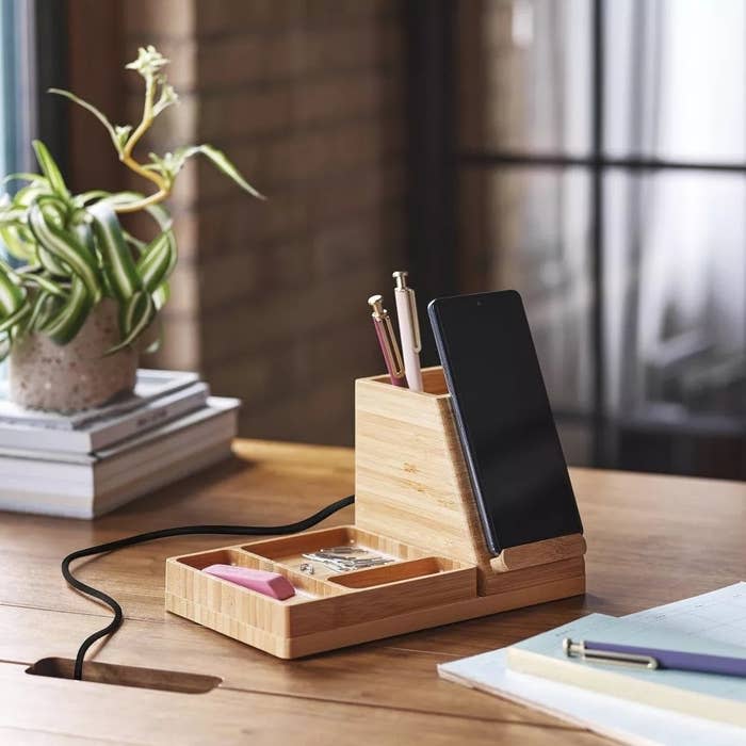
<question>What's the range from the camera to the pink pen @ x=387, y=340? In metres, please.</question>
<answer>Around 1.368 metres</answer>
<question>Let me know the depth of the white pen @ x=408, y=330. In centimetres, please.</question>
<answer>Around 135.8 centimetres</answer>
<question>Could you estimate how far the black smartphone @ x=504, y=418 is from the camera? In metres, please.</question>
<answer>Around 1.340 metres</answer>
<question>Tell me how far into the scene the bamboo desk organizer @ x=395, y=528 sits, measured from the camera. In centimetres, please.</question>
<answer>Around 137.4 centimetres</answer>
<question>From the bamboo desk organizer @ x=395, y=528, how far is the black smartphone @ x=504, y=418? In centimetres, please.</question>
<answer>Around 10.1 centimetres</answer>
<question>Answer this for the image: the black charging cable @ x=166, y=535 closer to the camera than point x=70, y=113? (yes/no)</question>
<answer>Yes</answer>
